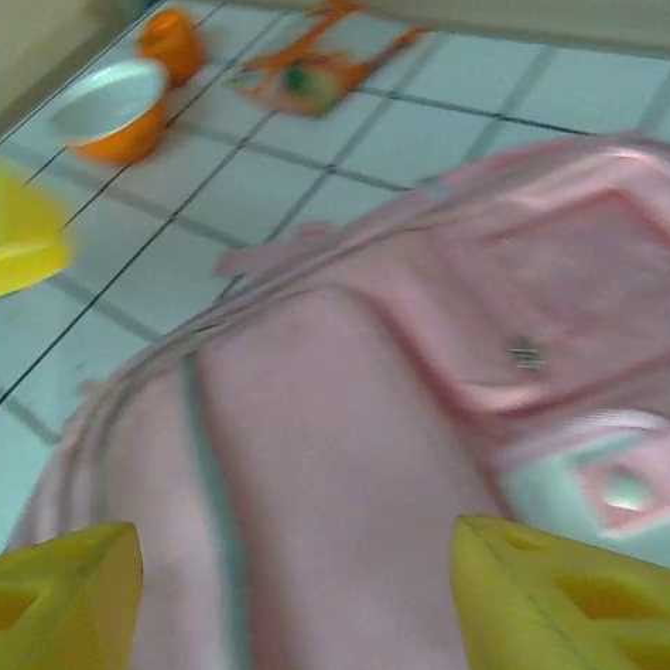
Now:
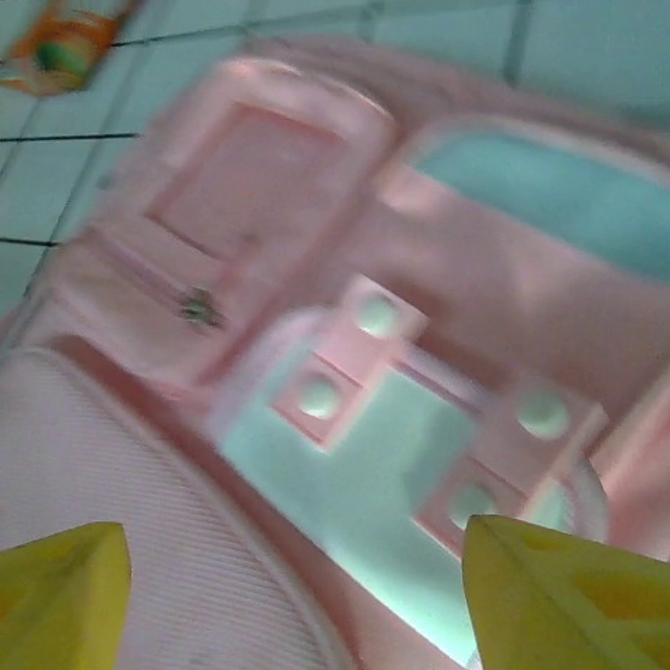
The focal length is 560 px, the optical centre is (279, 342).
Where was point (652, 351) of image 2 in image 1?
out of view
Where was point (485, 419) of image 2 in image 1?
out of view
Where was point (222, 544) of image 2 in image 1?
hidden
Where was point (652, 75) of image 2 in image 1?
out of view
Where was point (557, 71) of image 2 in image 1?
out of view
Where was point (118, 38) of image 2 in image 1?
[362, 84]
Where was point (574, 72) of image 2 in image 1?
out of view
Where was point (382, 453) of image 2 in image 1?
out of view
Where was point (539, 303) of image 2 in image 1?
out of view
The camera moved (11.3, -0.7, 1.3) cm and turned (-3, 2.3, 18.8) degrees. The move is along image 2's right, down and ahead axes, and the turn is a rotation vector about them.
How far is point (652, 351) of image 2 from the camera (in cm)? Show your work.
In image 1: out of view, so can't triangulate
Depth by eye ≈ 15.7 cm
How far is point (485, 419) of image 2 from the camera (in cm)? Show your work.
In image 1: out of view, so can't triangulate
Depth by eye ≈ 16.2 cm
